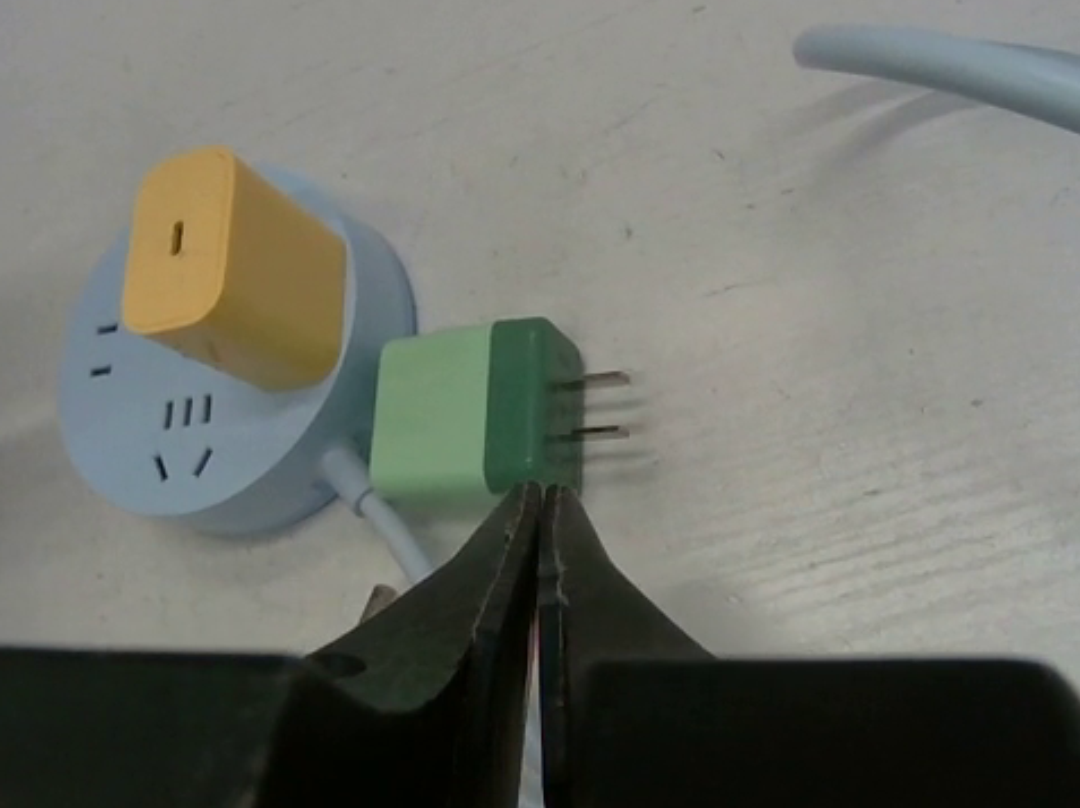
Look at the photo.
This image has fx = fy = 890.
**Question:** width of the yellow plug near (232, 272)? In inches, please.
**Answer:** 1.9

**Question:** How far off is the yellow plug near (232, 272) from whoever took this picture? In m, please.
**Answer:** 0.181

